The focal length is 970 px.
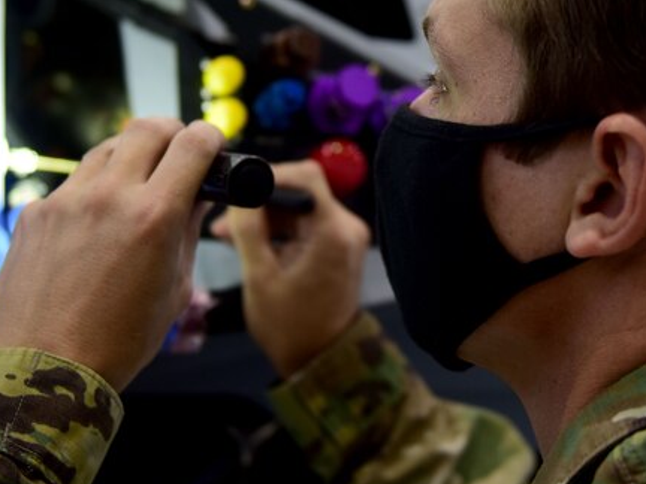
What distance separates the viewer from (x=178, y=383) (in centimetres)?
97

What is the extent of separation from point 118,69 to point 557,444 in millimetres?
690

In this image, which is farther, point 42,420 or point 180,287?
point 180,287

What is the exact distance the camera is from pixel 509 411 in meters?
1.28

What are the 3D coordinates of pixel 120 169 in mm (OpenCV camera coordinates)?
(-136, -49, 661)

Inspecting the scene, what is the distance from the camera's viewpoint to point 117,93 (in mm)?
1075

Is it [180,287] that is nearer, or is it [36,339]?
[36,339]

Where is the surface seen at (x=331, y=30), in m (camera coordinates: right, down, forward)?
(0.01, -0.24, 1.08)

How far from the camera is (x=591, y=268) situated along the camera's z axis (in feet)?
1.90

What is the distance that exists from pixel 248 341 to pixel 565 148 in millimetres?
513

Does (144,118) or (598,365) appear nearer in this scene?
(598,365)

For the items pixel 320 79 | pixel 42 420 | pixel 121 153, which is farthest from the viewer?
pixel 320 79

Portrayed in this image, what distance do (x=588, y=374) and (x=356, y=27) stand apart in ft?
2.67

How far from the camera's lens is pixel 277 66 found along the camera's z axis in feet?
3.33

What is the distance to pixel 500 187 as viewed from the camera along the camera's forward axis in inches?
23.4

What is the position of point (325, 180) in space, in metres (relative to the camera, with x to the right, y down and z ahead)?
(0.00, -0.06, 0.97)

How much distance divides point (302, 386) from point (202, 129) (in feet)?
1.21

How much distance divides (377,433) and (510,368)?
37 cm

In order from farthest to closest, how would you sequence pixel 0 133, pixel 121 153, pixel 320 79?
pixel 320 79 → pixel 0 133 → pixel 121 153

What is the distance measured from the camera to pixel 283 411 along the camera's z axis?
0.97 metres

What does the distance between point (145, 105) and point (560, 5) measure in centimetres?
56

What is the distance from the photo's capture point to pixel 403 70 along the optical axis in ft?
3.64

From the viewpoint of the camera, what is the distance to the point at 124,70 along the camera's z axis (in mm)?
1072
